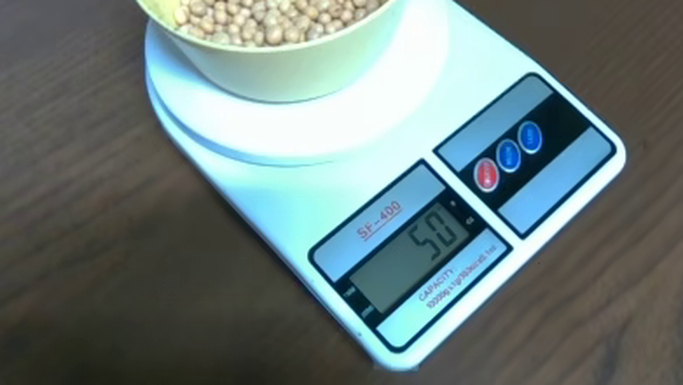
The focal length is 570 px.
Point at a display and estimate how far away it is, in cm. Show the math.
Position in the image: (430, 238)
Edges: (365, 295), (454, 219)
Apparent span = √((454 − 365)² + (295 − 219)²) = 117 px
Real span ≈ 5.0 cm
Depth = focal length × real span ÷ apparent span = 570 × 5.0 ÷ 117 = 24.4 cm
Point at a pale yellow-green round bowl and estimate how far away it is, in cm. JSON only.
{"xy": [299, 72], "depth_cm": 21.3}
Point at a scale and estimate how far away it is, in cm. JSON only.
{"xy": [404, 181], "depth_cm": 24.3}
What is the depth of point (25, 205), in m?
0.265
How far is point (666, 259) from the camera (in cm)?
24.9
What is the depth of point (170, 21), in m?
0.232
